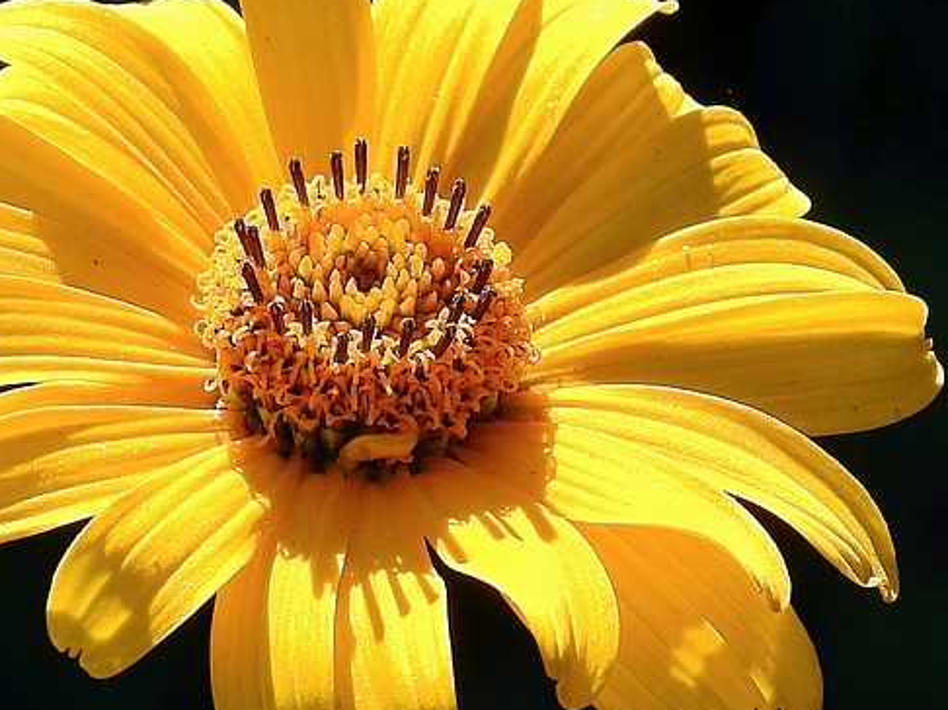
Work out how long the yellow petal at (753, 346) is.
2.3 centimetres
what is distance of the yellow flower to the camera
19.2 centimetres
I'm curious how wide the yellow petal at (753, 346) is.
0.8 centimetres
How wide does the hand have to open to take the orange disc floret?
2.0 centimetres
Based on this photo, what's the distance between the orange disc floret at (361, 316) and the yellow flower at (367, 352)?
0.3 centimetres
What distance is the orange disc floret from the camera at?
19.4 centimetres
